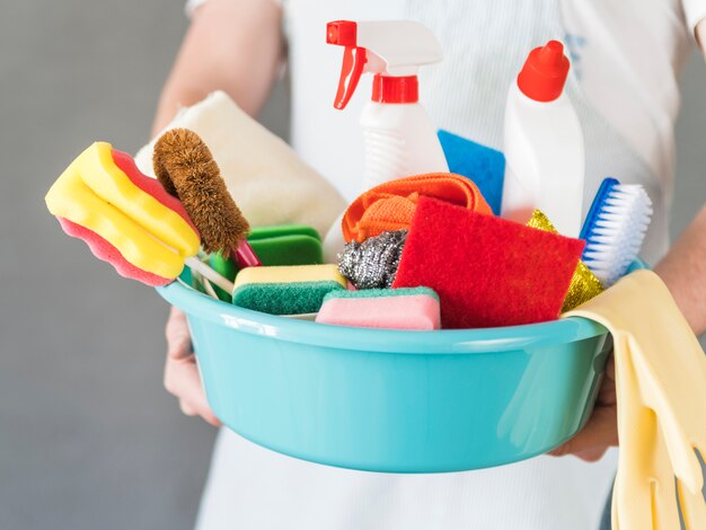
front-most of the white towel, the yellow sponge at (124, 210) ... yellow sponge
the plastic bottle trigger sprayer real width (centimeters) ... 7.5
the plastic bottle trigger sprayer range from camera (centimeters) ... 100.1
